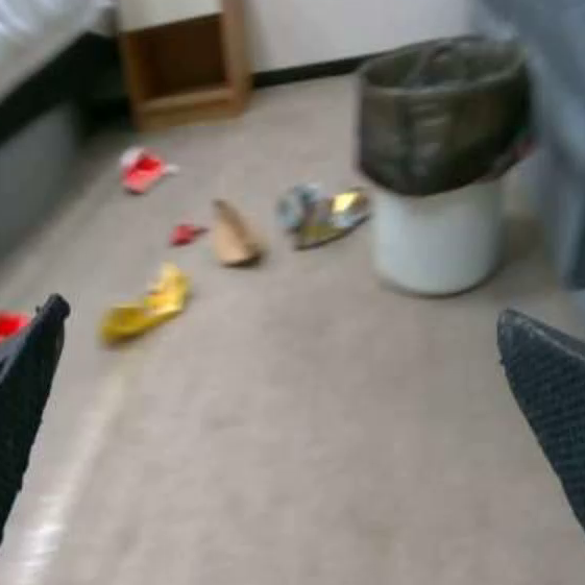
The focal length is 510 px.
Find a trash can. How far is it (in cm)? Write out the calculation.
Pixel: (443, 103)
Opposite edges: (360, 165), (510, 165)
Size in pixels = 510 - 360 = 150 px
Real size ≈ 22.1 cm
Distance from the camera = focal length × real size / size in pixels = 510 × 22.1 / 150 = 75.1 cm
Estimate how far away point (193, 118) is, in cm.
186.7
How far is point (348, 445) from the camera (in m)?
0.648
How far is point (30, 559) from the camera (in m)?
0.603
